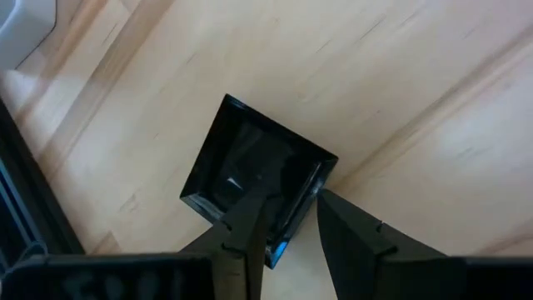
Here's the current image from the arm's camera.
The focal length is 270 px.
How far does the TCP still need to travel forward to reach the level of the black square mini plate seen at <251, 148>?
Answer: 33 mm.
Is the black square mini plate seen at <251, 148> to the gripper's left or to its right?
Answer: Left.
